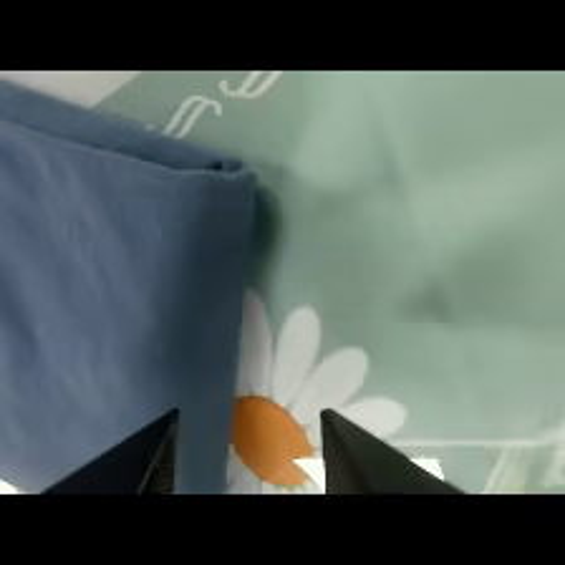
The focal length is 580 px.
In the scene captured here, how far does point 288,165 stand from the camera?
177mm

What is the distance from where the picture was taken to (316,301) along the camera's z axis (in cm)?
18.9

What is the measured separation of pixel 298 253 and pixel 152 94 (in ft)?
0.246

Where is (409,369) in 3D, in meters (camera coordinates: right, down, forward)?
(0.050, 0.017, 0.177)

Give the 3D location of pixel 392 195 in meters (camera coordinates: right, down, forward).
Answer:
(0.041, -0.033, 0.160)

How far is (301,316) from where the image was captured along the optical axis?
0.638 ft

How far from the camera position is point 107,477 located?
138 millimetres

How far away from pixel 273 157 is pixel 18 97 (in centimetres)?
11.0

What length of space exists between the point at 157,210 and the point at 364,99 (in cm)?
7.1

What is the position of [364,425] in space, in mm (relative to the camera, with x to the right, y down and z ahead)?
(40, 38, 195)

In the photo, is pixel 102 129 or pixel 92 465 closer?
pixel 92 465

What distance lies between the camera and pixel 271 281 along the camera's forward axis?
0.648 feet

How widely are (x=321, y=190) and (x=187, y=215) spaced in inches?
1.65

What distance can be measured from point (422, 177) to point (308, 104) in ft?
0.130

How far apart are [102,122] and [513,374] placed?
0.158 metres

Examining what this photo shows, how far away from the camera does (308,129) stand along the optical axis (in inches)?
6.65

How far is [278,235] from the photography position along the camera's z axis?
0.188 m

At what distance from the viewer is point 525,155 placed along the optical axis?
13.7 centimetres

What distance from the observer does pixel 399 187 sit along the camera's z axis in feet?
0.519
